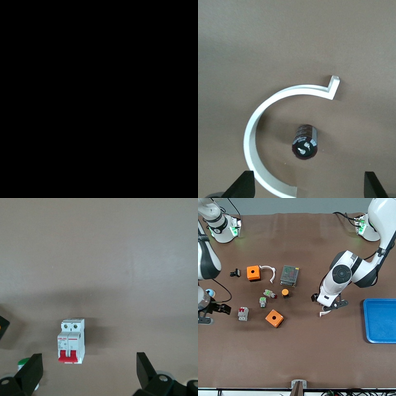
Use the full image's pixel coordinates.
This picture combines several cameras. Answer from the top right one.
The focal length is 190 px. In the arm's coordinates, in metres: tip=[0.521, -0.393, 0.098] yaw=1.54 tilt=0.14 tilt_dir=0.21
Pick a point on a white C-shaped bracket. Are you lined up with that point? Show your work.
White C-shaped bracket: at (250, 140)
Going straight down, the gripper lands at: (310, 154)
Offset right in the picture ≈ -0.077 m
Offset up in the picture ≈ 0.011 m
Picture right, in the arm's axes = (cos(yaw), sin(yaw)) = (cos(1.54), sin(1.54)) = (0.031, 1.000)
Picture up, in the arm's axes = (-sin(yaw), cos(yaw)) = (-1.000, 0.031)
Move = offset right × picture right + offset up × picture up = -0.077 × (0.031, 1.000) + 0.011 × (-1.000, 0.031) = (-0.013, -0.077) m
New position = tip + move = (0.521, -0.393) + (-0.013, -0.077) = (0.508, -0.470) m
Distance to move = √((-0.013)² + (-0.077)²) = 0.078 m
Lined up (within 0.02 m)? 0.078 ≥ 0.02, so no
